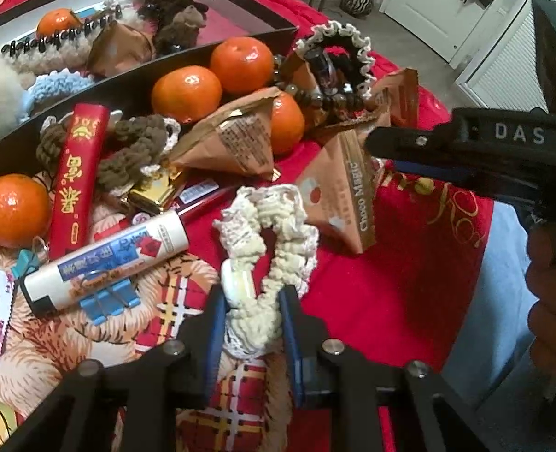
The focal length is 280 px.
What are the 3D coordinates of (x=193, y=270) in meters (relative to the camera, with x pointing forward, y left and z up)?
(0.124, 0.038, -0.020)

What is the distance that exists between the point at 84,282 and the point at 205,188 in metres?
0.074

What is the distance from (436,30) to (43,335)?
9.552 feet

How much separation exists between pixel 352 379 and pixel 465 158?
96mm

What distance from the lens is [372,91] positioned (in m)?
0.212

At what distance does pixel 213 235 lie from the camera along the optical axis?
136mm

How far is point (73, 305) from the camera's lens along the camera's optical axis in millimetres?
99

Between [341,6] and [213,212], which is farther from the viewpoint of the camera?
[341,6]

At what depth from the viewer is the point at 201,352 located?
0.078 m

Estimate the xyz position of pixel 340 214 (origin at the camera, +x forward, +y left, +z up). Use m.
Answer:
(0.130, -0.029, 0.005)

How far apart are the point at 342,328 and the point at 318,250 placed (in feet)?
0.132

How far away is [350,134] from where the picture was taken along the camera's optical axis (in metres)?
0.119

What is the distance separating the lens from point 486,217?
0.657 feet

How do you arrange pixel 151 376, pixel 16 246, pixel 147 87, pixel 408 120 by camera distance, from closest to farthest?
pixel 151 376
pixel 16 246
pixel 147 87
pixel 408 120

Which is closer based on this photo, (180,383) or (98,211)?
(180,383)

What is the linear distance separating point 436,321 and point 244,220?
12.5 cm

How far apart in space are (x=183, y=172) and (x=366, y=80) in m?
0.124

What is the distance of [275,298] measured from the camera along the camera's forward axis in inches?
4.54

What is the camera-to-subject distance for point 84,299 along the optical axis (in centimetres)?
9.5

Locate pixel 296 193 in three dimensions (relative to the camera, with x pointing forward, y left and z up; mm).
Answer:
(131, -9, 15)

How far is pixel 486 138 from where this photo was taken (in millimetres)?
83

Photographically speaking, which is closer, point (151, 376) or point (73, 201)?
point (151, 376)

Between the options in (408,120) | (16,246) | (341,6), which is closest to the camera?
(16,246)
